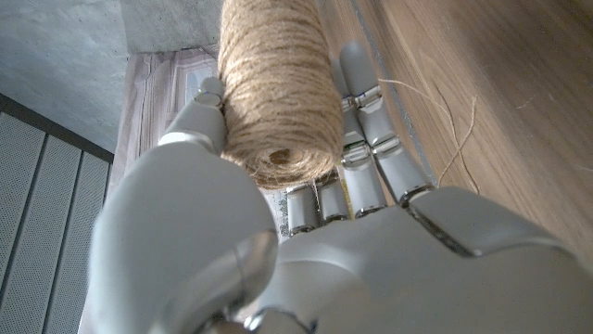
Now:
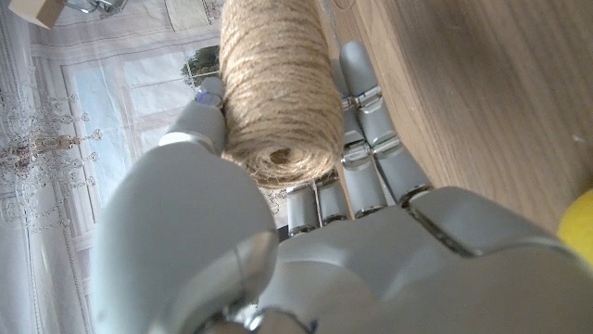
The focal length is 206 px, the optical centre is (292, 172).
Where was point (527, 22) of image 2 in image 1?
out of view
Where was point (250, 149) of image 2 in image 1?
moved
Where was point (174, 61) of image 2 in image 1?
hidden
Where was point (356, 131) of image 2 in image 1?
moved
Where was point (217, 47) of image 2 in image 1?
hidden
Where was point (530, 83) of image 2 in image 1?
out of view
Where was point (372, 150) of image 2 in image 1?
moved
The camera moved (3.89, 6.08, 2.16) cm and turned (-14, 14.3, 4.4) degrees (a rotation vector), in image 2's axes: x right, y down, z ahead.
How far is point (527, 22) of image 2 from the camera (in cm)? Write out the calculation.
Same point in image 1: out of view, so can't triangulate
Estimated depth ~ 15.3 cm
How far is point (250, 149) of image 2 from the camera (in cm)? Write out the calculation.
Same point in image 1: it moved, so can't triangulate
Estimated depth ~ 9.0 cm
